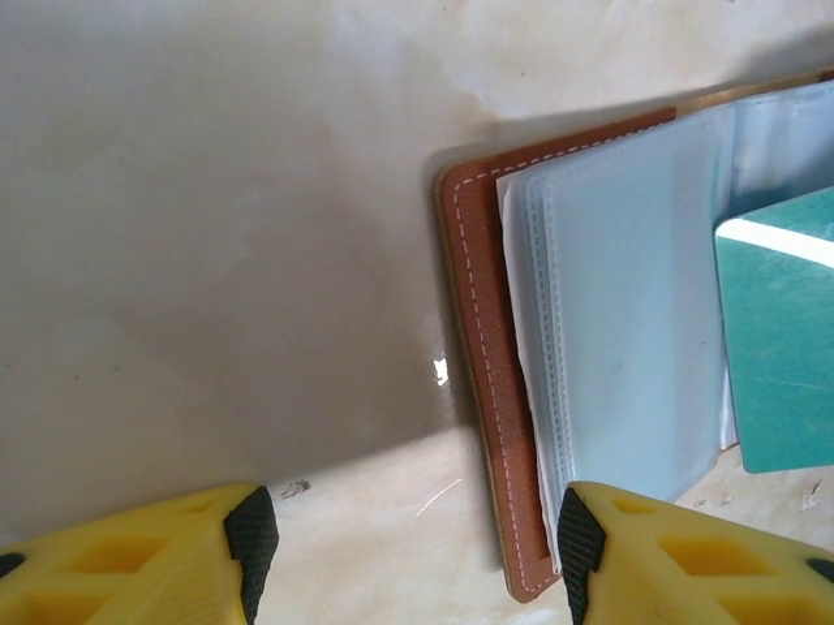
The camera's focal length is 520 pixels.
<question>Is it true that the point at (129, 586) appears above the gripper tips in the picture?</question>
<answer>No.</answer>
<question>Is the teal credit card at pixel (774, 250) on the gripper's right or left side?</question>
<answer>My answer: right.</answer>
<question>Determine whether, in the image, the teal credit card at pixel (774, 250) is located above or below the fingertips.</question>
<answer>In the image, the teal credit card at pixel (774, 250) is above the fingertips.</answer>
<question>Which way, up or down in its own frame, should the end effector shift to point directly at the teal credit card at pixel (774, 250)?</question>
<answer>Go up.</answer>
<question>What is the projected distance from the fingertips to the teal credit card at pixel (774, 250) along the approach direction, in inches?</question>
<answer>The teal credit card at pixel (774, 250): 1.7 in.</answer>
